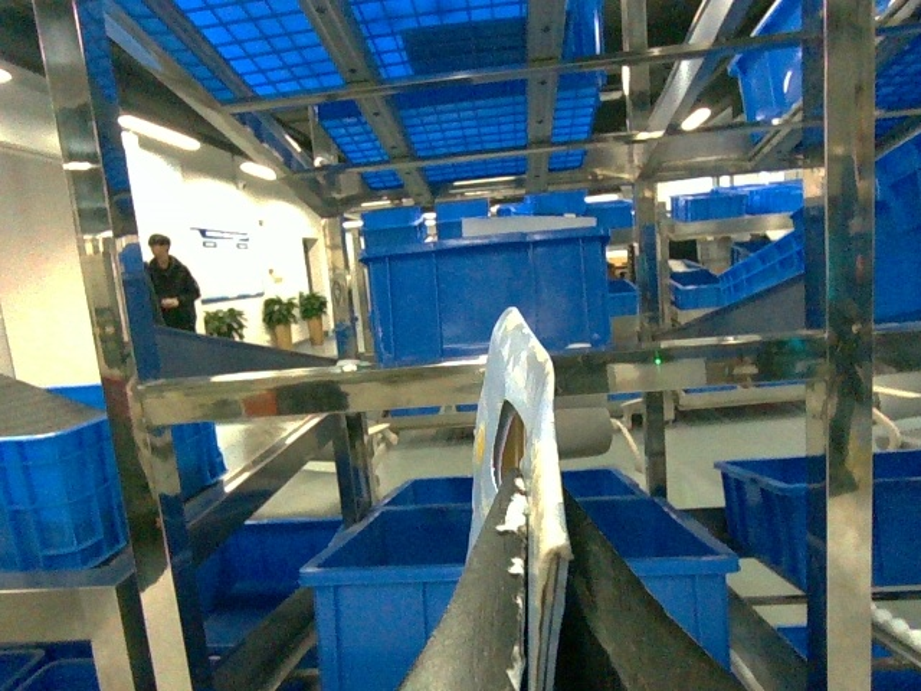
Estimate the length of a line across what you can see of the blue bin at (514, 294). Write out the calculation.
Actual size ≈ 32.3 cm
Edge pixels: (373, 307), (605, 286)
Size in pixels = √((605 − 373)² + (307 − 286)²) = 233 px
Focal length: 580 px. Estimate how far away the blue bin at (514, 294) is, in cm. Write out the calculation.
Distance = focal length × actual size / size in pixels = 580 × 32.3 / 233 = 80.4 cm
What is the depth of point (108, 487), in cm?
68.7
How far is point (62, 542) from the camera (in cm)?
64.3
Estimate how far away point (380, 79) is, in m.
0.759
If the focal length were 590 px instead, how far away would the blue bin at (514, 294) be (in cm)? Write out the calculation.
Distance = focal length × actual size / size in pixels = 590 × 32.3 / 233 = 81.8 cm
